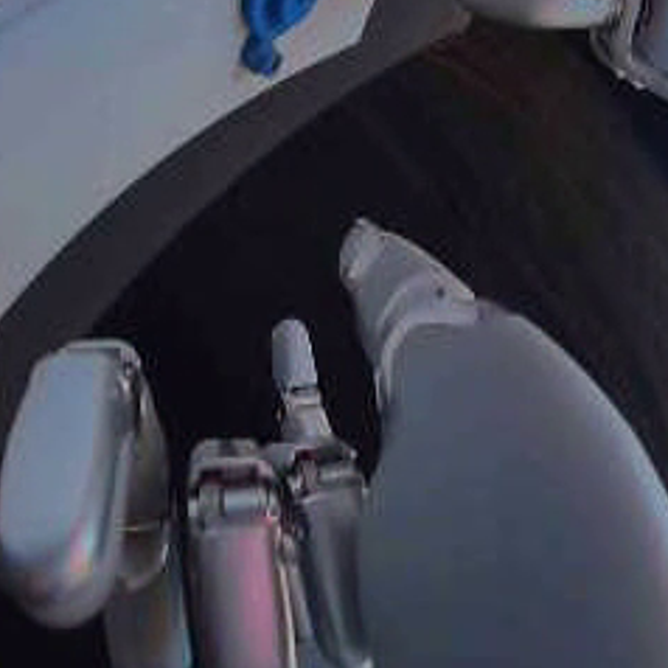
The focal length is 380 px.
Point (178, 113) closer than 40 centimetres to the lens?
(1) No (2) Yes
2
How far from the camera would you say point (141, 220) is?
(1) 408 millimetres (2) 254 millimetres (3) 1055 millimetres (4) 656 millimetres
2
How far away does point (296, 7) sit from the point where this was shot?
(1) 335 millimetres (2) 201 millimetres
2
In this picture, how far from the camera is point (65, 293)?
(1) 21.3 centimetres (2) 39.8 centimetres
1
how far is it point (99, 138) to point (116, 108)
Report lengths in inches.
0.6 inches
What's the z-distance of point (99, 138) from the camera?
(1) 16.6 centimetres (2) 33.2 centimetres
1
